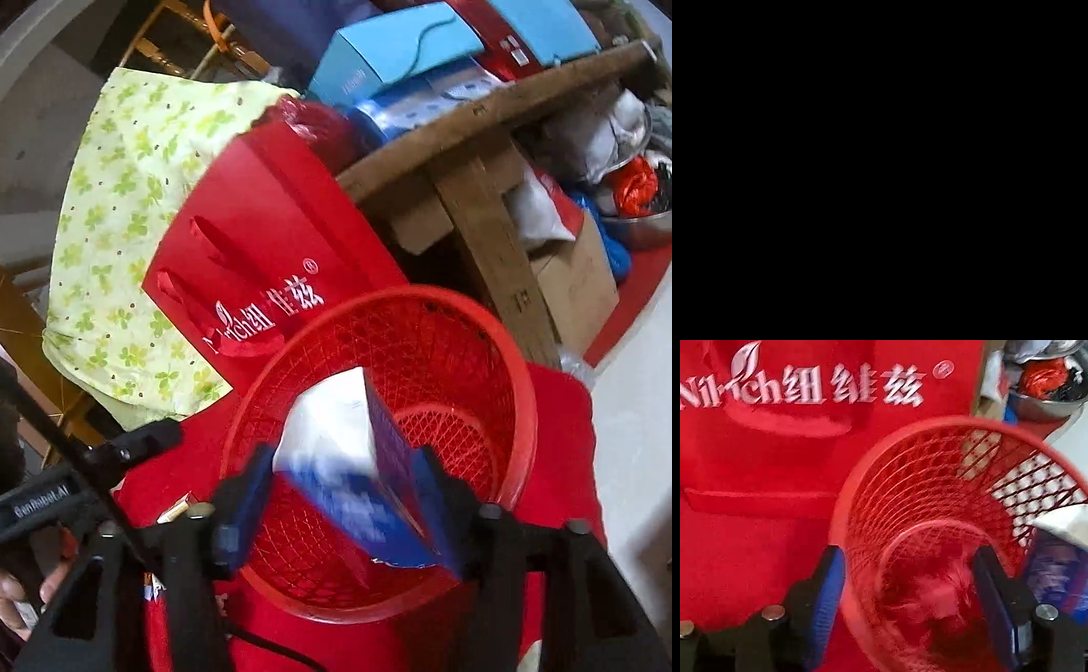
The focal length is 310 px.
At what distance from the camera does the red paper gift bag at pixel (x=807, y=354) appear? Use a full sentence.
As far as I can tell, the red paper gift bag at pixel (x=807, y=354) is 220 mm from the camera.
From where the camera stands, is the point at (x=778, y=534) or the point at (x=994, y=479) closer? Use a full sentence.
Of the point at (x=778, y=534) and the point at (x=994, y=479), the one in front from the camera's view is the point at (x=994, y=479).
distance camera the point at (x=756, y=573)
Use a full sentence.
Seen from the camera, the point at (x=756, y=573) lies at a depth of 337 mm.
